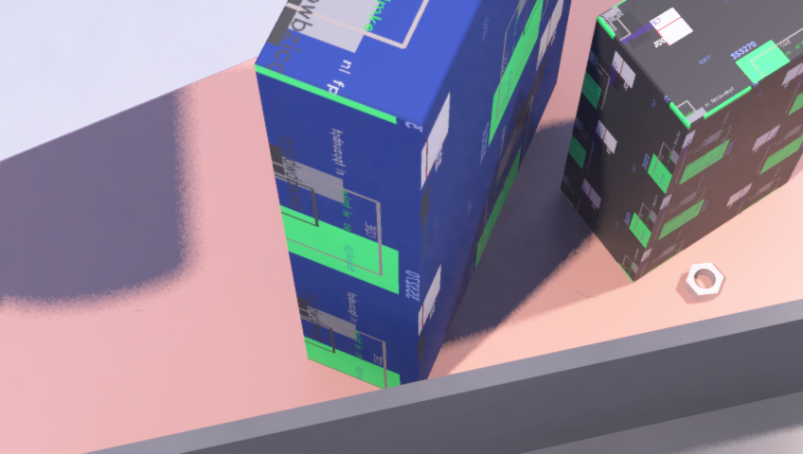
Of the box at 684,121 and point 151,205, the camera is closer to the box at 684,121.
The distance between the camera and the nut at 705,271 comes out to 30.0 inches.
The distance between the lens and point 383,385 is 29.0 inches.
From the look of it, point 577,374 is 24.8 inches from the camera.
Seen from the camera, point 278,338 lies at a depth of 29.7 inches.
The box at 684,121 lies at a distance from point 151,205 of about 11.6 inches.
